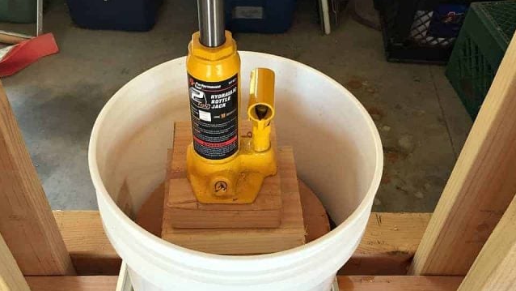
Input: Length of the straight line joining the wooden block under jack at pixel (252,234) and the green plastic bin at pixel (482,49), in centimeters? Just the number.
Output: 107.1
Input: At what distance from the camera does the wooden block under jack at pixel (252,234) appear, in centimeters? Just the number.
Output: 98.0
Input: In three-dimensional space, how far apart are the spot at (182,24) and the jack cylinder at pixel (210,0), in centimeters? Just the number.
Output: 140.5
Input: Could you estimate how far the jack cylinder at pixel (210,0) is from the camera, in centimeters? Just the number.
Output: 86.3
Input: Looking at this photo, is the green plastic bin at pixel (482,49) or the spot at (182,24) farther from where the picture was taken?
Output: spot at (182,24)
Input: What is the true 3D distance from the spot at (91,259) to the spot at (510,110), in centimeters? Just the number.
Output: 66.4
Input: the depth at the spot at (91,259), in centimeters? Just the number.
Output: 120.3
